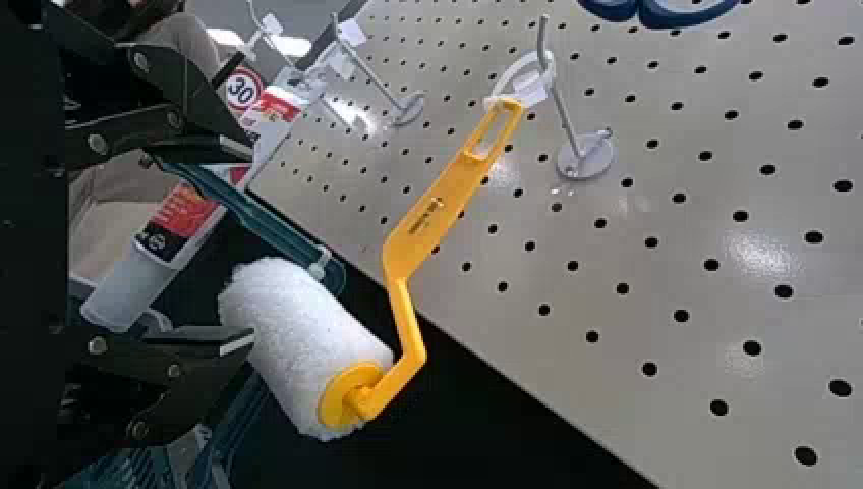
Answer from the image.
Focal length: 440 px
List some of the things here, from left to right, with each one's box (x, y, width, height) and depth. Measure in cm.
1. metal pegboard hook: [332, 12, 93, 114]; 38.5 cm
2. metal pegboard hook: [537, 14, 78, 165]; 26.8 cm

